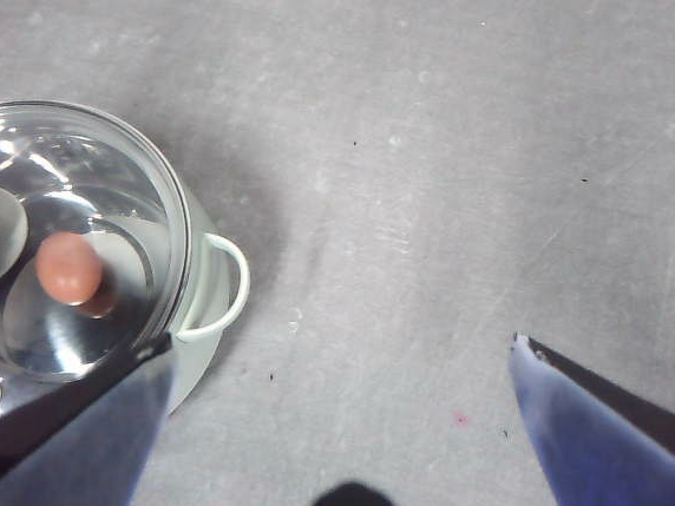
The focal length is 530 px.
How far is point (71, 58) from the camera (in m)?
0.55
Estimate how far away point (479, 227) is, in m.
0.49
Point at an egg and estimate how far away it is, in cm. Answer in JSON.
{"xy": [69, 265], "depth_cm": 38.3}
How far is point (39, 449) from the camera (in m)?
0.07
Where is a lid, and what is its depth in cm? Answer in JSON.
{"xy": [79, 224], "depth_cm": 44.2}
